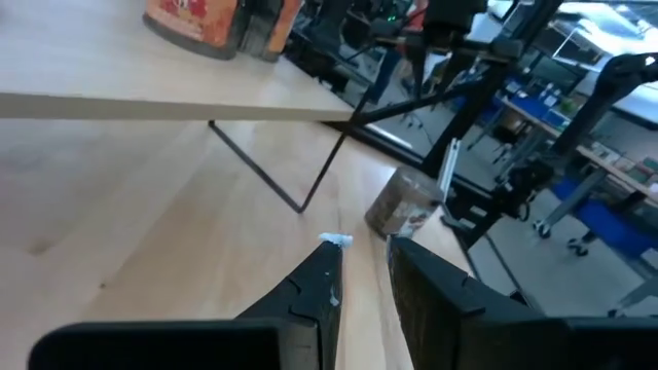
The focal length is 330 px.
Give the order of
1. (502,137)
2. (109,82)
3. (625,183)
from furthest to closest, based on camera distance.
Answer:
(502,137) > (625,183) > (109,82)

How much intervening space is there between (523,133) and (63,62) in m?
5.186

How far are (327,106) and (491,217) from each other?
0.688 m

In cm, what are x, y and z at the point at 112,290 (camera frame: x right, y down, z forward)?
(-15.6, 7.3, 23.5)

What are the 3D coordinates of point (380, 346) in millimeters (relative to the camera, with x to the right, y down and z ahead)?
(46, 148, 309)

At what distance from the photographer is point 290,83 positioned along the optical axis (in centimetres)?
32.0

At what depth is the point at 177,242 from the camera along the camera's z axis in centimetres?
29.6

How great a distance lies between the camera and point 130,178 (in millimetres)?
332

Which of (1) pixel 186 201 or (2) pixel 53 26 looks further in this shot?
(1) pixel 186 201

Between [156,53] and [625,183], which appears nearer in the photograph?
[156,53]

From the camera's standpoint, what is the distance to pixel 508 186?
84.2 centimetres

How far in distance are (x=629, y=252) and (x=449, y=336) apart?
4075mm

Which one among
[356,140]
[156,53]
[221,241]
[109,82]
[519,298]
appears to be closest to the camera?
[109,82]

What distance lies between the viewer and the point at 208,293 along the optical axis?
269 millimetres

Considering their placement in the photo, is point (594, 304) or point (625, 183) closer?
point (594, 304)

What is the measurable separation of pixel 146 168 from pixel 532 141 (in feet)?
15.415

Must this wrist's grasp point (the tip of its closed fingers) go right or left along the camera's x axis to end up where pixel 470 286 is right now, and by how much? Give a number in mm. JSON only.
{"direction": "right", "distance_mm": 19}

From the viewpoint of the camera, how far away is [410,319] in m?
0.084

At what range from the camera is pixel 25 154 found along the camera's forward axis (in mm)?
294

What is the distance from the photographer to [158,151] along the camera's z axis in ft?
1.270

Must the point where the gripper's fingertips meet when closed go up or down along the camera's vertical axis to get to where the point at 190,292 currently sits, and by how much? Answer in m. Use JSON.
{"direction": "down", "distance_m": 0.063}

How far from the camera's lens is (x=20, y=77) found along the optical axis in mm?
137

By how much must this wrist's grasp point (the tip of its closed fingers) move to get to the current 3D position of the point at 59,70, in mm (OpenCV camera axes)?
(-138, -74, 45)

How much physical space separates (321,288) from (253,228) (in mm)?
302

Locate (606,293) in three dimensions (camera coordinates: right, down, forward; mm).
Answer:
(2666, 1021, 3195)

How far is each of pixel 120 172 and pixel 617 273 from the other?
15.380 ft

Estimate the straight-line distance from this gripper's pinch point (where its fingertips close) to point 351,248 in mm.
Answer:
309
